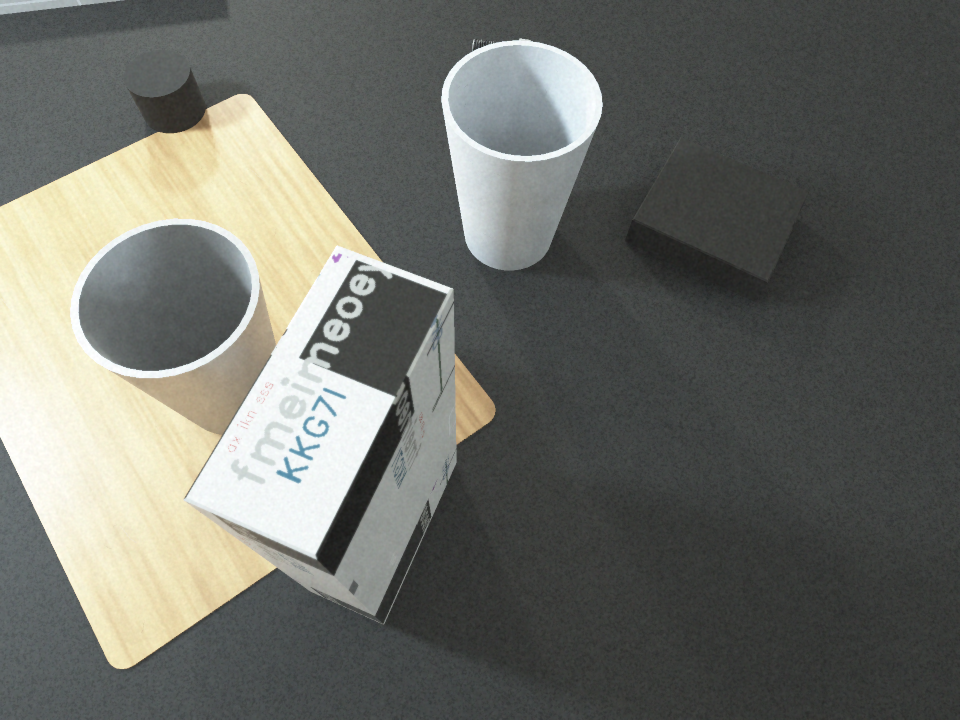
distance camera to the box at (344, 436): 187 mm
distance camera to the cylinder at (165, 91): 422 mm
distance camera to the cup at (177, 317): 347 mm
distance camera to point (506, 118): 378 mm
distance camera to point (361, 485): 190 mm
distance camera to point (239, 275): 321 mm
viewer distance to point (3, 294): 396 mm
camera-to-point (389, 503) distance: 235 mm
